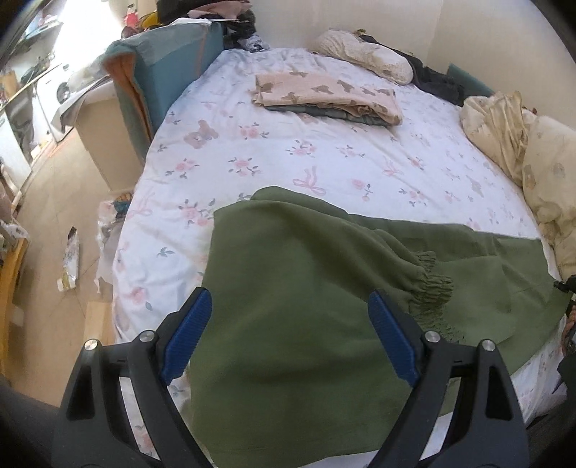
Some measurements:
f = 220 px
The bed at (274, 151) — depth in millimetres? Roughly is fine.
349 mm, roughly.
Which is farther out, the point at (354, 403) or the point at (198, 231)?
I think the point at (198, 231).
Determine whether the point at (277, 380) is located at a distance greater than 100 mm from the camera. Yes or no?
Yes
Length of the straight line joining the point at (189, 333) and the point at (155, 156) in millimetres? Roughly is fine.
About 339 mm, straight-line.
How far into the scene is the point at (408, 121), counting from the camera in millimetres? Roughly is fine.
The camera is 489 mm from the point at (408, 121).
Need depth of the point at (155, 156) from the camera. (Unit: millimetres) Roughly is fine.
312 mm or so.
